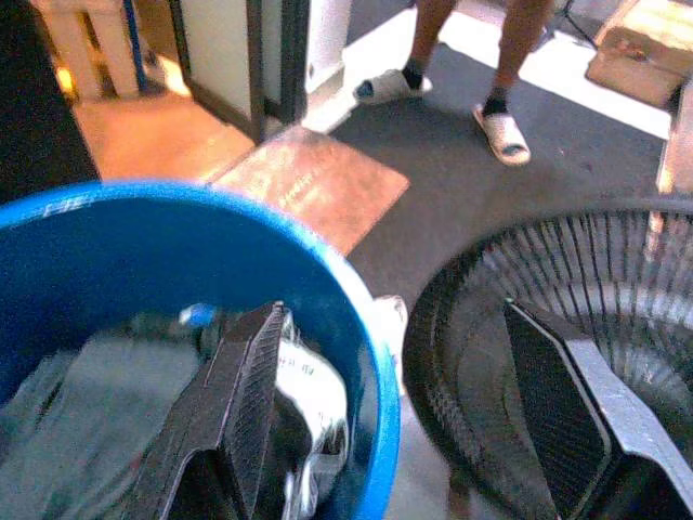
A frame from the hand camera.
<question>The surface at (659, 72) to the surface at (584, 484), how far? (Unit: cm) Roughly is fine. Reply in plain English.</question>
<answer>A straight line from the surface at (659, 72) to the surface at (584, 484) would be 174 centimeters long.</answer>
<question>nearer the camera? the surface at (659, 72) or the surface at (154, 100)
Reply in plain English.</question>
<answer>Comparing the surface at (659, 72) and the surface at (154, 100), the smaller distance from the camera belongs to the surface at (154, 100).</answer>
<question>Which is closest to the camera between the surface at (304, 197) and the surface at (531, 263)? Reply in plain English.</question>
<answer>In this photo, of the surface at (304, 197) and the surface at (531, 263), the one closer to the camera is the surface at (531, 263).</answer>
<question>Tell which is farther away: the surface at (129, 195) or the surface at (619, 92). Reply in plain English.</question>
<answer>Depth comparison of the surface at (129, 195) and the surface at (619, 92): the farther is the surface at (619, 92).</answer>
